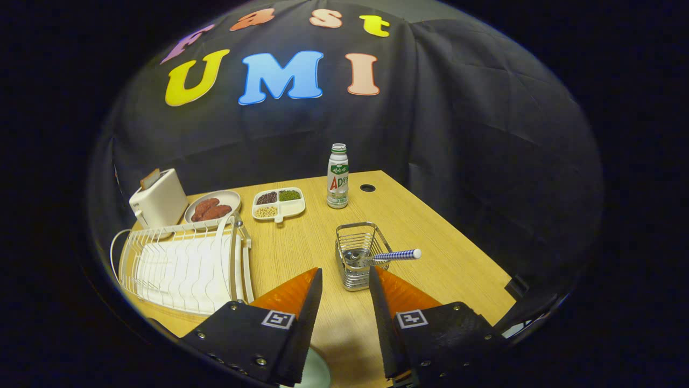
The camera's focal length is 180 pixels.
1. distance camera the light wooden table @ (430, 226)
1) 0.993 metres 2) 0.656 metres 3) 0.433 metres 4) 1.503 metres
3) 0.433 metres
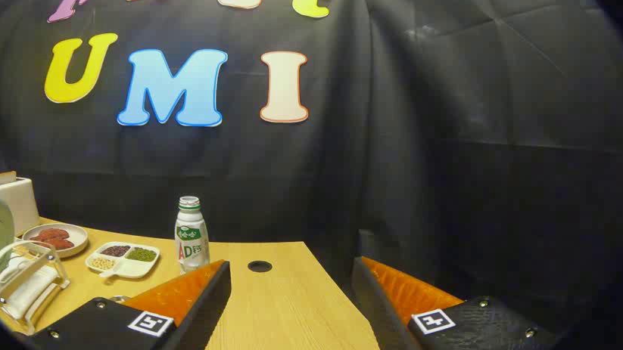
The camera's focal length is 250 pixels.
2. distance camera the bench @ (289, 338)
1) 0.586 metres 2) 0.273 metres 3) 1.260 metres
2) 0.273 metres
